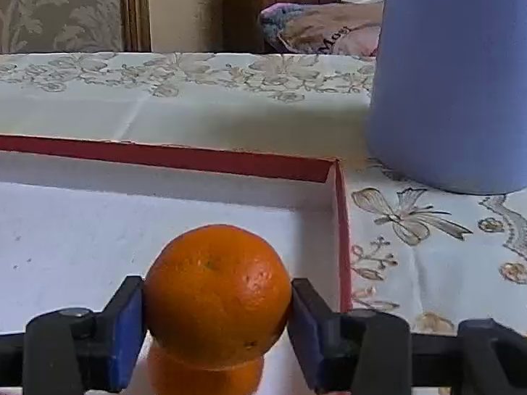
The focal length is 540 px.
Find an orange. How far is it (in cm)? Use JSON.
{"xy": [217, 291], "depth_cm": 12.3}
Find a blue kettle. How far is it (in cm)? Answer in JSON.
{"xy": [475, 78], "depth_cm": 32.3}
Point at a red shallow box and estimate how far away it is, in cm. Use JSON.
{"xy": [19, 229], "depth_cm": 31.0}
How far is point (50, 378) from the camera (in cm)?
7.2
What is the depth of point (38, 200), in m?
0.340
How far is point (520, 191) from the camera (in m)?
0.343
